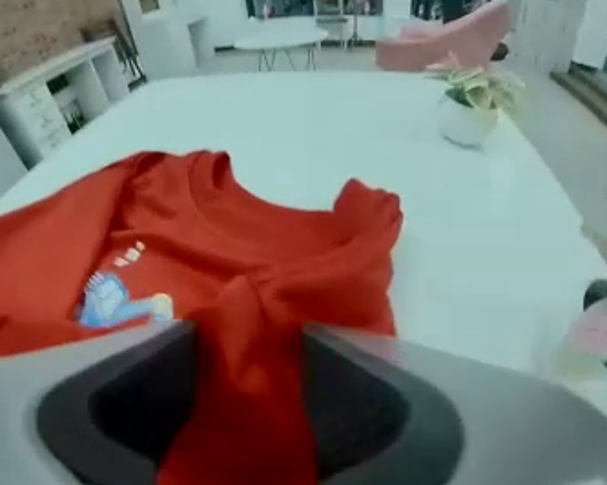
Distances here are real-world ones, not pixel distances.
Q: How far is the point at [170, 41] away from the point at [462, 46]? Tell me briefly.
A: About 297.1 cm apart.
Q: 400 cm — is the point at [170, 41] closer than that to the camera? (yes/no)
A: Yes
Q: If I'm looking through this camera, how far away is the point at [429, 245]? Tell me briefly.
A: 18.7 cm, roughly.
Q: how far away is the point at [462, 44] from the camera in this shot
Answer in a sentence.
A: It's about 114.3 cm away.
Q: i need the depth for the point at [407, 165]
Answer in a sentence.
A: The point at [407, 165] sits about 24.3 cm away.
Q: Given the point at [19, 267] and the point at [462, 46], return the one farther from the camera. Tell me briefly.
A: The point at [462, 46], by depth.
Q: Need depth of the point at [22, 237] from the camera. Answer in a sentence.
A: Its depth is about 16.2 cm.
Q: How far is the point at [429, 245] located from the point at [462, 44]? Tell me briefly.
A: Straight line: 157.4 cm.
